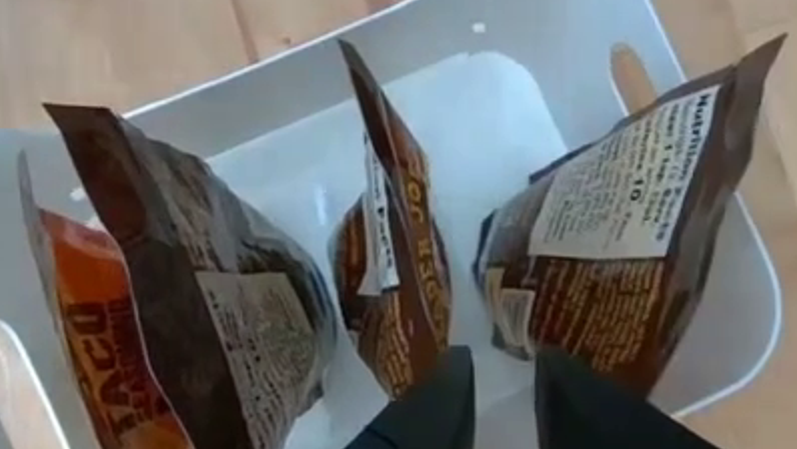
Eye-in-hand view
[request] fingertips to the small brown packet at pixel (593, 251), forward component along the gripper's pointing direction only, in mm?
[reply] 52mm
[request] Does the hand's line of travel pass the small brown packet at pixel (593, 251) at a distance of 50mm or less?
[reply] yes
